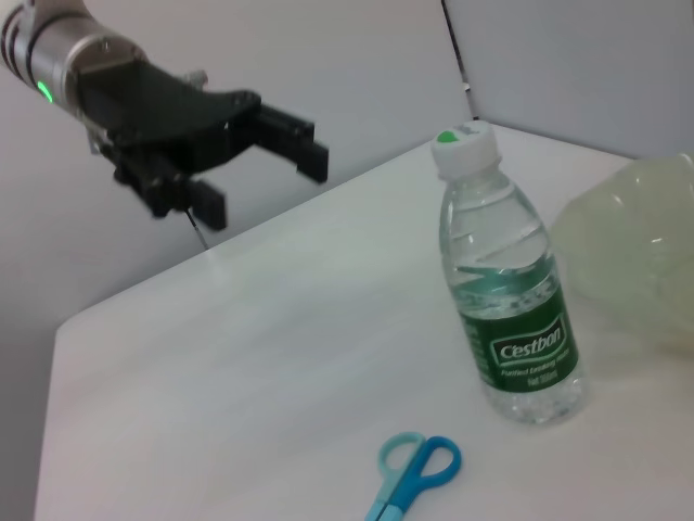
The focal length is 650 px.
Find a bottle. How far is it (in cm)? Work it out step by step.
Pixel: (511, 316)
Endpoints: (449, 290), (554, 258)
Size in the image = √((554 - 449)² + (290 - 258)²) = 110 px
Real size ≈ 5.9 cm
Depth = focal length · real size / size in the image = 650 · 5.9 / 110 = 34.9 cm
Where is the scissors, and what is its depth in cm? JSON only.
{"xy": [413, 478], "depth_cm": 38.0}
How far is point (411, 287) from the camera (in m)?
0.576
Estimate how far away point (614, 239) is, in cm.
47.7
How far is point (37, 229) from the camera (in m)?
0.757
